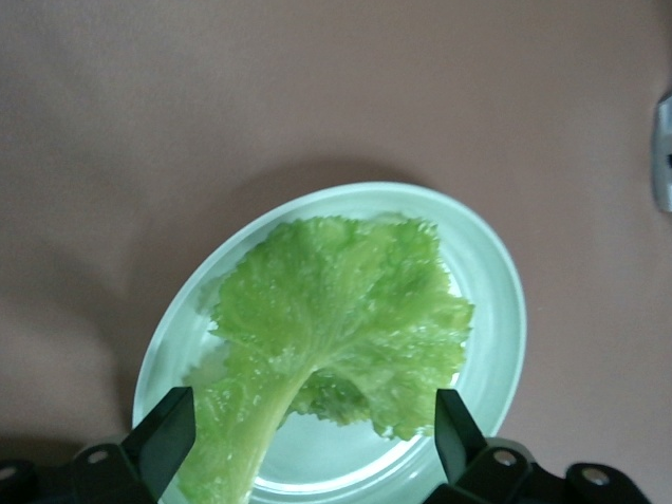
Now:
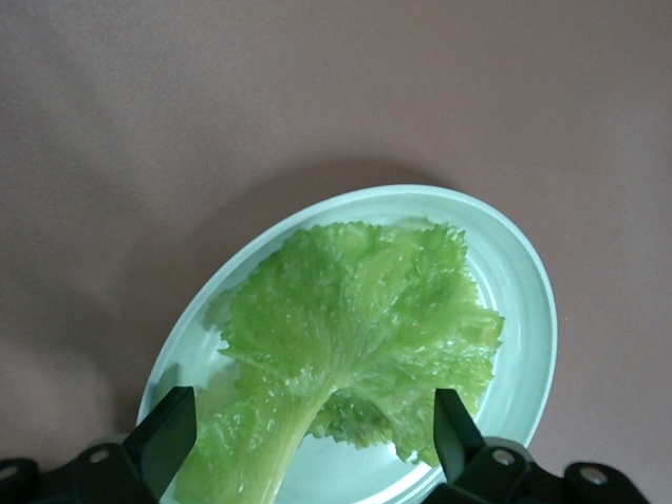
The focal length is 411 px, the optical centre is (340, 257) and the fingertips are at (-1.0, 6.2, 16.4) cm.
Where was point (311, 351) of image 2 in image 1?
[293, 333]
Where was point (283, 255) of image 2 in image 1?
[268, 245]
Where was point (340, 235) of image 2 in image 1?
[320, 227]
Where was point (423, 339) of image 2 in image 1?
[398, 324]
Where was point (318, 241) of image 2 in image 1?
[300, 233]
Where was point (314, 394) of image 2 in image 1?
[296, 372]
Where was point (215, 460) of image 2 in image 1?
[206, 431]
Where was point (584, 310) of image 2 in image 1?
[556, 301]
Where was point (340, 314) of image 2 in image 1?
[321, 300]
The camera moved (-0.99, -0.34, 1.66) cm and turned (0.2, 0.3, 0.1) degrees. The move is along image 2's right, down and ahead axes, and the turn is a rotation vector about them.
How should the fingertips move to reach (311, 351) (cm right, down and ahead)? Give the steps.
Match in image 1: (293, 333)
Lens distortion: small
Corrected for the turn = (293, 333) rotated by (-0.2, -0.3, -0.1) degrees = (291, 335)
Disparity in x = 291 - 311 = -20 px
Pixels from centre = 291 - 340 = -49 px
Depth = (focal length * move right - pixels from centre * move ahead) / disparity = (411 * (-0.99) - (-49) * 1.66) / (-20) = (-406.89 - (-81.34)) / (-20) = -325.55 / (-20) = 16.3 cm
Right of the camera = (x - centre x) * depth / focal length = (311 - 340) * 16.3 / 411 = -1.2 cm
Down from the camera = (y - centre y) * depth / focal length = (351 - 257) * 16.3 / 411 = 3.7 cm
From the fingertips = (right, down, depth) - fingertips = (-1.2, 3.7, 16.3) - (-1.0, 6.2, 16.4) = (-0.2, -2.5, -0.1) cm
Would closing now pinch that exact spot? no
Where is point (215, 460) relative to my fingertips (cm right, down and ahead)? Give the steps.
Match in image 1: (206, 431)
Lens distortion: small
Corrected for the turn = (206, 431) rotated by (-0.2, -0.3, -0.1) degrees = (204, 433)
Disparity in y = 433 - 460 = -27 px
Pixels from centre = 433 - 257 = 176 px
Depth = (focal length * move down - pixels from centre * move ahead) / disparity = (411 * (-0.34) - 176 * 1.66) / (-27) = (-139.74 - 292.16) / (-27) = -431.9 / (-27) = 16.0 cm
Right of the camera = (x - centre x) * depth / focal length = (215 - 340) * 16.0 / 411 = -4.9 cm
Down from the camera = (y - centre y) * depth / focal length = (460 - 257) * 16.0 / 411 = 7.9 cm
From the fingertips = (right, down, depth) - fingertips = (-4.9, 7.9, 16.0) - (-1.0, 6.2, 16.4) = (-3.9, 1.7, -0.4) cm
Would closing now pinch that exact spot? maybe
